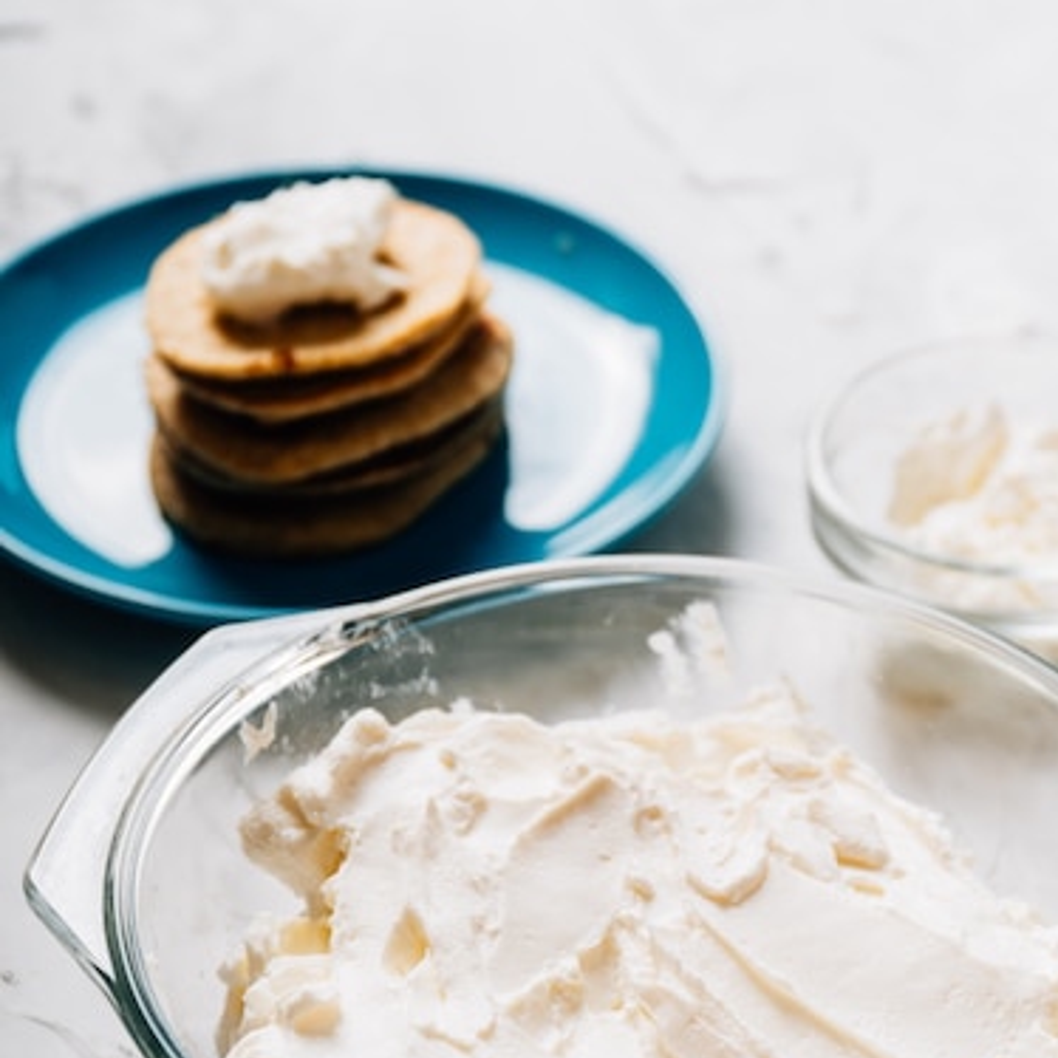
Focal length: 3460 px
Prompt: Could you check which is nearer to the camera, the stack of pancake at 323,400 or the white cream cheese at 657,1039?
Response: the white cream cheese

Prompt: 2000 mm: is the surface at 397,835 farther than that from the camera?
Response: no

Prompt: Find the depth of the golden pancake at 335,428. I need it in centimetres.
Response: about 87.1 cm

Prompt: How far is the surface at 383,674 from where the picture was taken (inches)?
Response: about 29.8 in

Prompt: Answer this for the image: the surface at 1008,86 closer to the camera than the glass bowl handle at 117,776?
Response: no

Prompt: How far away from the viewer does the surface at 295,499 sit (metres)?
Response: about 0.879 m

